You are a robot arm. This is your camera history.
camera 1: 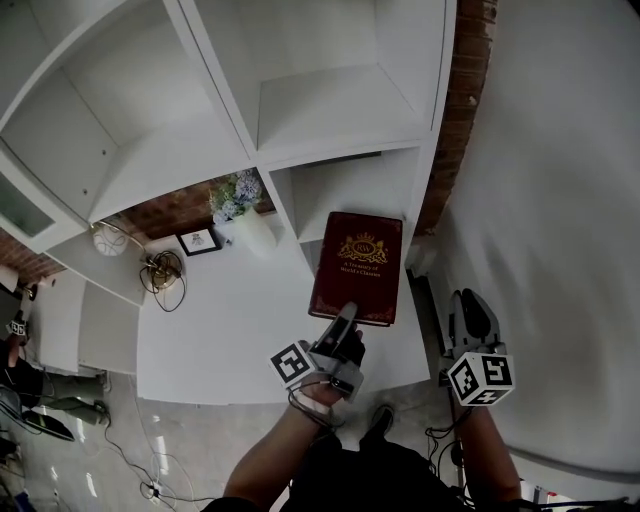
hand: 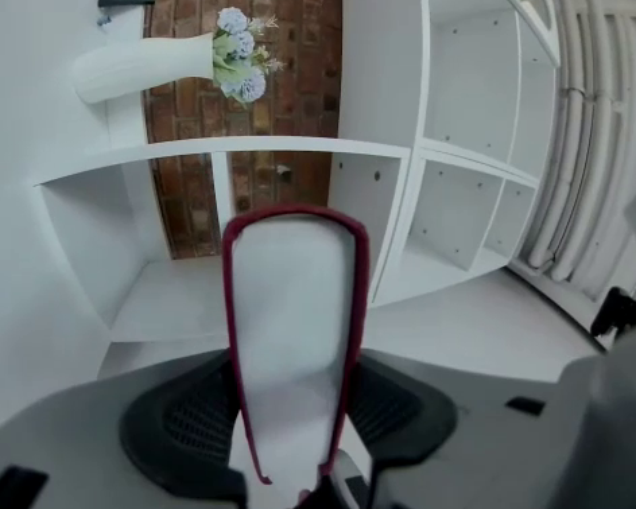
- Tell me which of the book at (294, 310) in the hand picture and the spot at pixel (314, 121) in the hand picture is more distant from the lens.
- The spot at pixel (314, 121) in the hand picture
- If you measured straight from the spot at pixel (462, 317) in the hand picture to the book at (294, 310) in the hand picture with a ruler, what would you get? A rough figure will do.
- 107 centimeters
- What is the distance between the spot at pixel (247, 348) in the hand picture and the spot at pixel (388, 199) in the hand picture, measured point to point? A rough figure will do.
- 29 centimeters
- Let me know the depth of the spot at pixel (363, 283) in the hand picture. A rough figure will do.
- 8 centimeters
